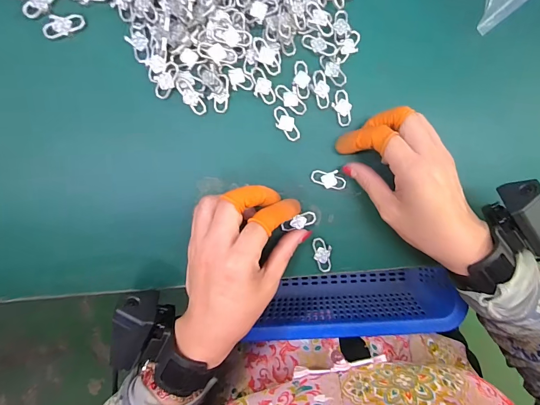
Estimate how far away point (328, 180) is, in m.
0.301
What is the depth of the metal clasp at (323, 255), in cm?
30.8
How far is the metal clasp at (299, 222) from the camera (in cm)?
30.2
